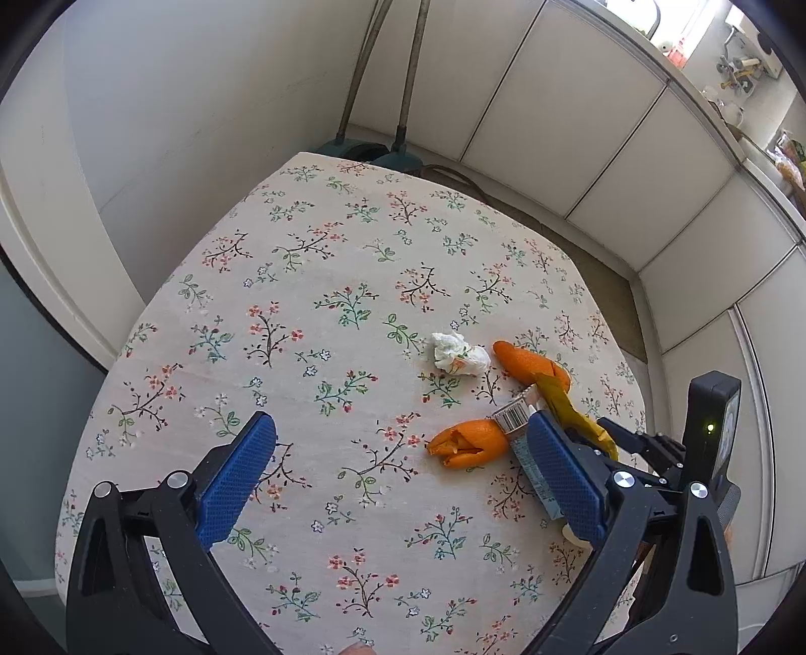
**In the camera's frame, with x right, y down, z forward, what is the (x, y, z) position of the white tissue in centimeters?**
[4.3, 2.2, 25.1]

